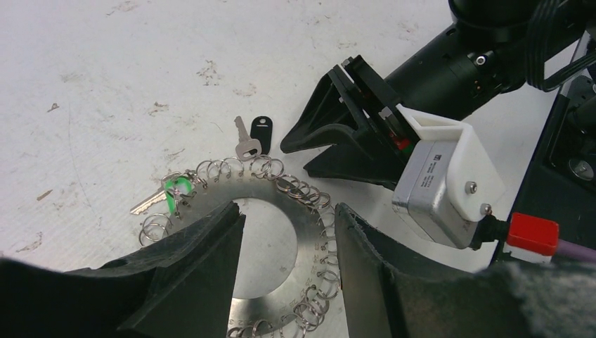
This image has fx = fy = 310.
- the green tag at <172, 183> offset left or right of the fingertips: left 10.7 cm
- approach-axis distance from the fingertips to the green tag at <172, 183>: 8.3 cm
